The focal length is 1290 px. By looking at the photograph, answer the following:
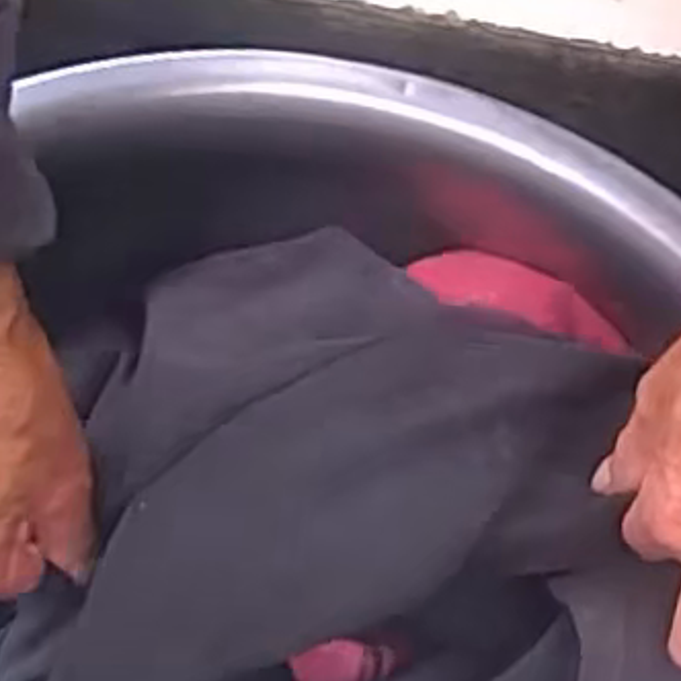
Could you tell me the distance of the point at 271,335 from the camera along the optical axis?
18.55 inches

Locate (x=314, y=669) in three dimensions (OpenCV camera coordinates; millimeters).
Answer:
(-10, 130, 507)

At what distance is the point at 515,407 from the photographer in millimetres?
438

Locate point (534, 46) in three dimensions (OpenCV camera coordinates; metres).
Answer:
(0.069, -0.104, 0.456)

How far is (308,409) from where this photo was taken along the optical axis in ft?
1.456

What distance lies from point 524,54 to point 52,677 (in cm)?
28.1

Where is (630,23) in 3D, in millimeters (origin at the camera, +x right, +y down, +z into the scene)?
(103, -112, 453)

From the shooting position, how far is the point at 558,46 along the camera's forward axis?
455 mm

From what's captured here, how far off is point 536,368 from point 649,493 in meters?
0.073

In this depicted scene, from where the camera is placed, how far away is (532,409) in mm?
439

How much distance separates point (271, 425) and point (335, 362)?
3.2 centimetres

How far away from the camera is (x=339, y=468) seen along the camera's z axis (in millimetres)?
431

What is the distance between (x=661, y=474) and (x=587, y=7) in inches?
6.89

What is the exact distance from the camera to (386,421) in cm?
43.8

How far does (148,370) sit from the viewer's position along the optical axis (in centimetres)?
48.4

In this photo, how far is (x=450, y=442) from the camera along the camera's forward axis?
433 millimetres
